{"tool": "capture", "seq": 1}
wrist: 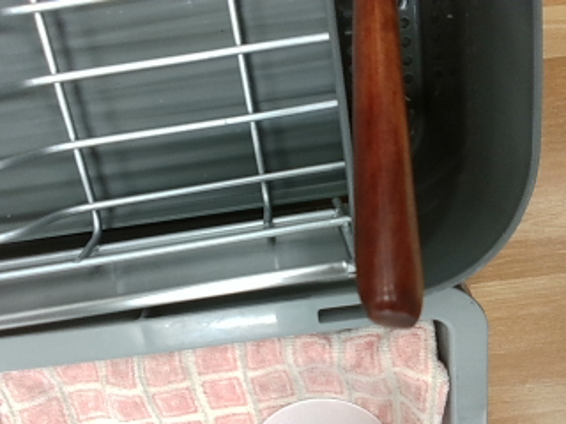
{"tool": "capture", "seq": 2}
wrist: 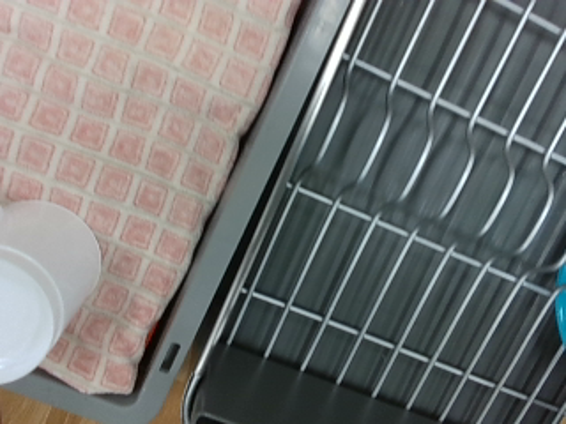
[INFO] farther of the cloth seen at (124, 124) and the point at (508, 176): point at (508, 176)
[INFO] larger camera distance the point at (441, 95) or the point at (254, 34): point at (441, 95)
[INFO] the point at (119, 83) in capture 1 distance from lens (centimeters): 26.2
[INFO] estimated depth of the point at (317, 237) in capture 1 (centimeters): 23.6
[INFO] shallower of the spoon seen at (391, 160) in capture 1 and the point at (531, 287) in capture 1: spoon seen at (391, 160) in capture 1
